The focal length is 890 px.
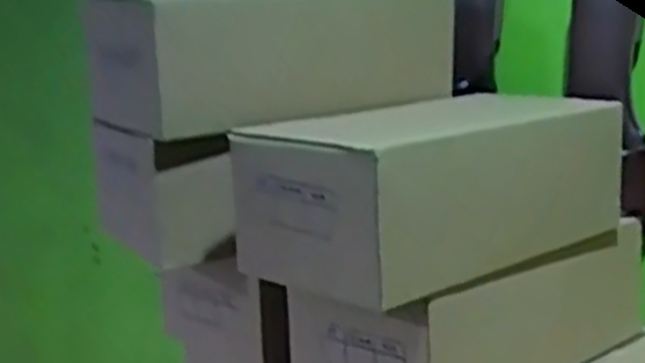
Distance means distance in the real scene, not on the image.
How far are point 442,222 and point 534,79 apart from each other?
1.188ft

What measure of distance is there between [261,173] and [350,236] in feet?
0.261

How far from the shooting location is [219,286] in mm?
676

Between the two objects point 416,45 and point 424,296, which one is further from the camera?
point 416,45

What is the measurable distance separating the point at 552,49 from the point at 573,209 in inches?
10.38

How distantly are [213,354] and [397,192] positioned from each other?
1.031 ft

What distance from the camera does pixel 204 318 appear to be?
721 mm

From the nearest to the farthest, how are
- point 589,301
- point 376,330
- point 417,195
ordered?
point 417,195 < point 376,330 < point 589,301

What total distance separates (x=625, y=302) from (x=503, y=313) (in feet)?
0.590

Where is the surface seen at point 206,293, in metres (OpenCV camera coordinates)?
(-0.091, 0.087, 0.691)

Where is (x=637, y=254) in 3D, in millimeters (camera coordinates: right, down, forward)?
(258, 60, 725)

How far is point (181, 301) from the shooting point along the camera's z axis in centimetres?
71.5

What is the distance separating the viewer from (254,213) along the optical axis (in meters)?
0.590

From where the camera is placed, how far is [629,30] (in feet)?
2.396

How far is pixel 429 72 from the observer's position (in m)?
0.739

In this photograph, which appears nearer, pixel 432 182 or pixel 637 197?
pixel 432 182

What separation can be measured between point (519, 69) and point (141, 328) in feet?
2.589

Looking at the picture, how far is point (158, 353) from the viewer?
1428 mm

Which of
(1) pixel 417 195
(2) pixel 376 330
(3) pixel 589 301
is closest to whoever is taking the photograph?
(1) pixel 417 195

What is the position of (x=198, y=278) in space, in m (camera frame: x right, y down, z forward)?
(-0.095, 0.074, 0.677)

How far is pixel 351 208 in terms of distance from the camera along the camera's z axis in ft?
1.690

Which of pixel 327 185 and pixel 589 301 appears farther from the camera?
pixel 589 301

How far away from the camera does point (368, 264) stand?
20.40 inches
